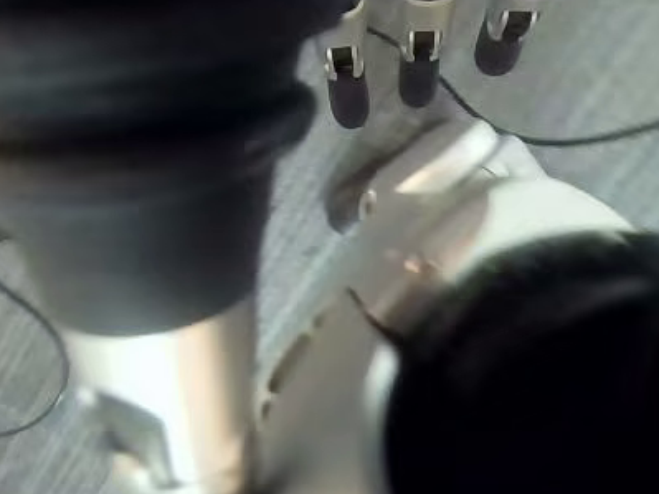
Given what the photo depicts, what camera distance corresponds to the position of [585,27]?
561 mm

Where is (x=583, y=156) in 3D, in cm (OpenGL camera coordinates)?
(31.1, 11.1, -59.7)

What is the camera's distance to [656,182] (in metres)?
0.598

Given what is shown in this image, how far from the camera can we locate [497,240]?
0.548ft

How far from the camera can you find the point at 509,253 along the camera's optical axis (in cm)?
16.2

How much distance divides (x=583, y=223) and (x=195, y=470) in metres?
0.145

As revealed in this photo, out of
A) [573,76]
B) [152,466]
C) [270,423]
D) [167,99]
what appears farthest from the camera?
[573,76]

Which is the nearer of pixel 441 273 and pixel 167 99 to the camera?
pixel 167 99

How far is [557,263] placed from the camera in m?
0.156

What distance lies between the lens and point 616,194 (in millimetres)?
606

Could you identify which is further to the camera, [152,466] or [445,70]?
[445,70]

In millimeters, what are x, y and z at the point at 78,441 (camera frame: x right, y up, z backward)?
(-344, -267, -714)

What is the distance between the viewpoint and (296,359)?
0.503 ft

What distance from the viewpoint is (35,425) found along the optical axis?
71.1 cm

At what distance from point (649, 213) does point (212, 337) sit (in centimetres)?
68.1

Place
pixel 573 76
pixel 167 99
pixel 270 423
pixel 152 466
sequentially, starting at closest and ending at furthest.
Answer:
pixel 167 99 < pixel 152 466 < pixel 270 423 < pixel 573 76

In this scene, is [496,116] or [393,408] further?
[496,116]

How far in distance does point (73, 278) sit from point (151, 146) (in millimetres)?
19

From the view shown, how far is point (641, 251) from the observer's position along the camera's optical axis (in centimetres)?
15.6

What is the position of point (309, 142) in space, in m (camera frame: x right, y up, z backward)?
(-0.023, 0.128, -0.604)

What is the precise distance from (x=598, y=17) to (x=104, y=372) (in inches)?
26.02

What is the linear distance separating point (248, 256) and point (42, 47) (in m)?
0.034

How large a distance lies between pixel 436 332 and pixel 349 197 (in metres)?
0.469
